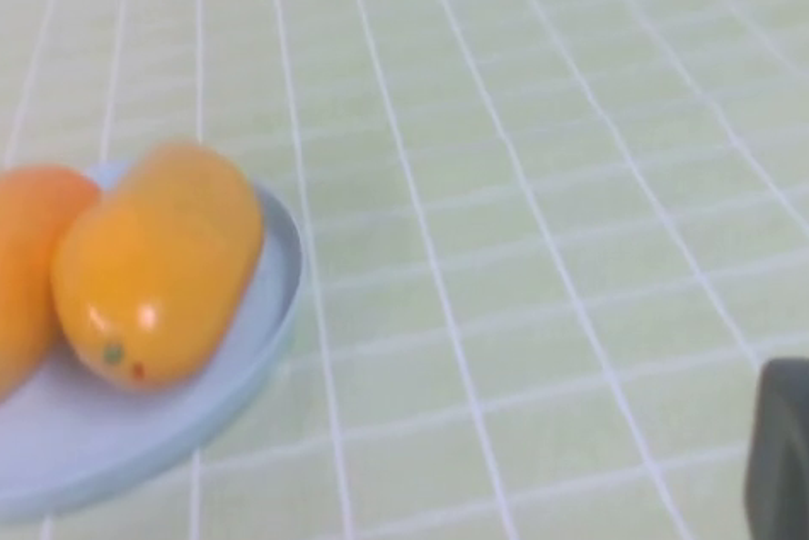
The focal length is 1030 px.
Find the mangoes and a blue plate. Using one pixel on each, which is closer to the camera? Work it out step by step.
Mangoes: at (160, 263), depth ≈ 36.4 cm
Blue plate: at (249, 338), depth ≈ 40.5 cm
Depths: 36.4 < 40.5
Closer to the camera: mangoes
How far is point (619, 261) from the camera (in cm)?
42.1
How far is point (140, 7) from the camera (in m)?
0.678
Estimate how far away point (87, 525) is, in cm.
34.6
